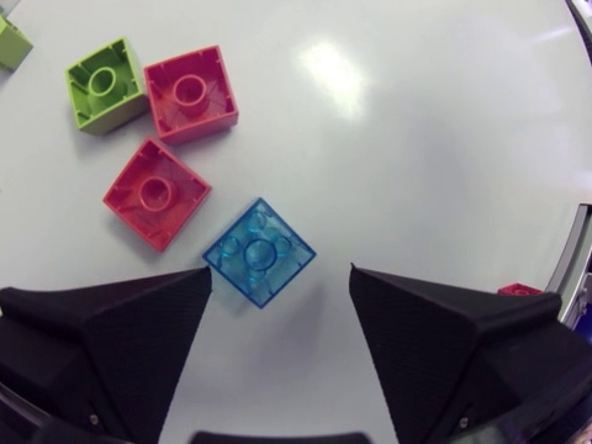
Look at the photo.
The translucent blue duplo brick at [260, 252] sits 10.6 centimetres from the camera.
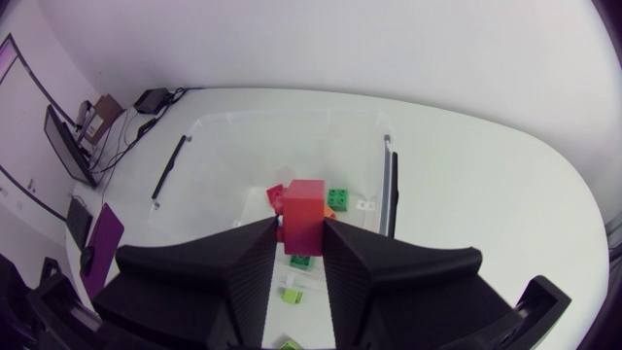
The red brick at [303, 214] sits 10.0 centimetres from the camera.
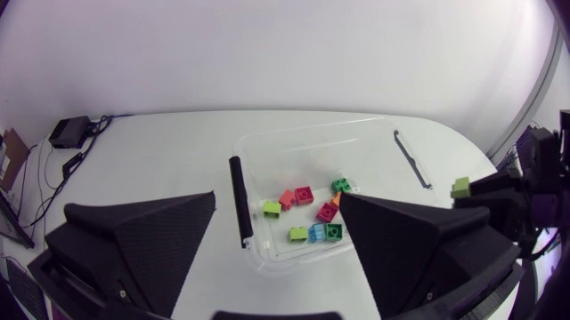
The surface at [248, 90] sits 54.1 centimetres from the camera.
